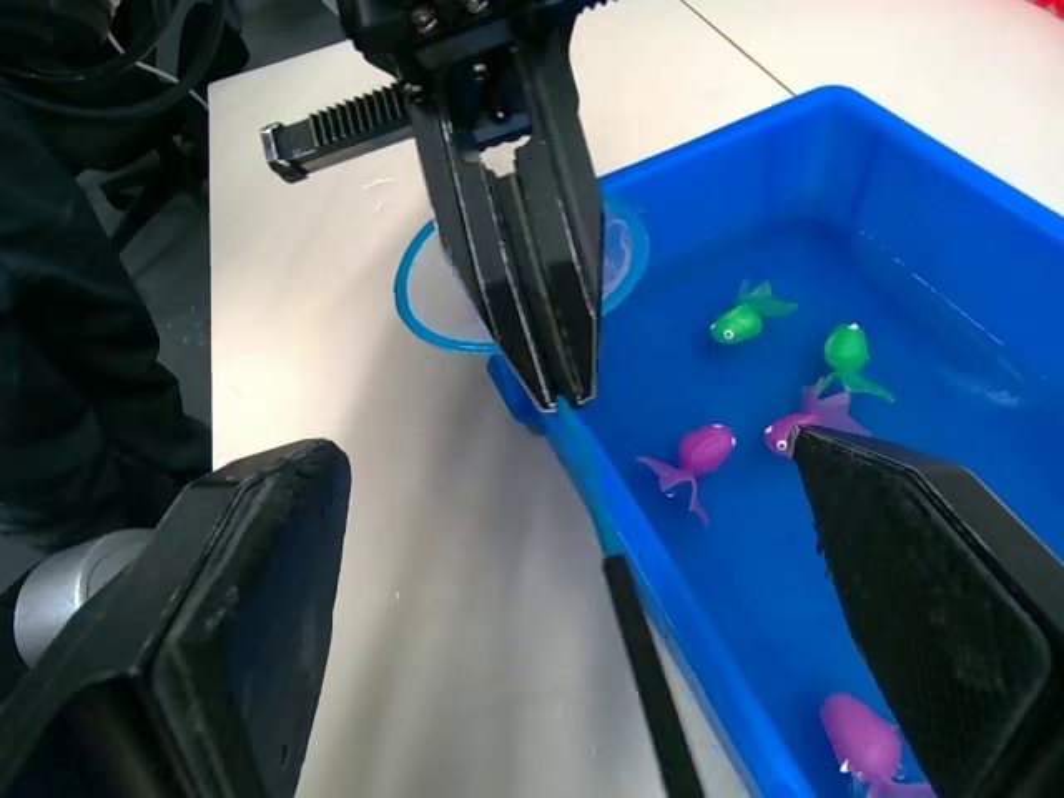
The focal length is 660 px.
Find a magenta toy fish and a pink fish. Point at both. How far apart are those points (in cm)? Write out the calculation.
Magenta toy fish: pixel (707, 448), depth ≈ 24.7 cm
Pink fish: pixel (855, 743), depth ≈ 18.0 cm
Offset in the image plane ≈ 8.1 cm
Depth offset = 24.7 - 18.0 = 6.7 cm
Total distance = √(offset in the image plane² + depth offset²) = √(8.1² + 6.7²) = 10.5 cm
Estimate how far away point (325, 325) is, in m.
0.364
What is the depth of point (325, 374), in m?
0.341
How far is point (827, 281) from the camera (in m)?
0.301
